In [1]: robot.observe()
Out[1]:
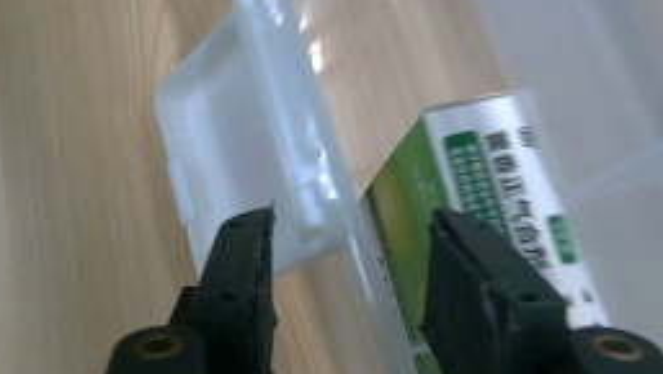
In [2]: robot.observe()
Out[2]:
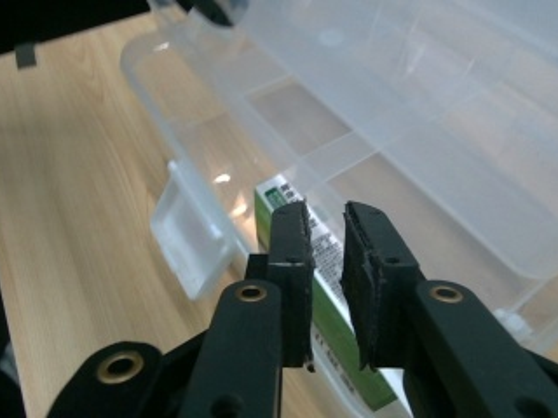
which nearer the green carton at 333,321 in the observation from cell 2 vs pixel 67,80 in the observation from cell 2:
The green carton at 333,321 in the observation from cell 2.
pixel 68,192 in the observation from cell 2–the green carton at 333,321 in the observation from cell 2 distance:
27.5 centimeters.
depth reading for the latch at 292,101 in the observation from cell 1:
12.7 centimeters.
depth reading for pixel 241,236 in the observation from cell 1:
9.3 centimeters.
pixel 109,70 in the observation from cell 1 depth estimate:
23.0 centimeters.
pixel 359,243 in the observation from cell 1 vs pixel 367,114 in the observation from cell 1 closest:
Pixel 359,243 in the observation from cell 1.
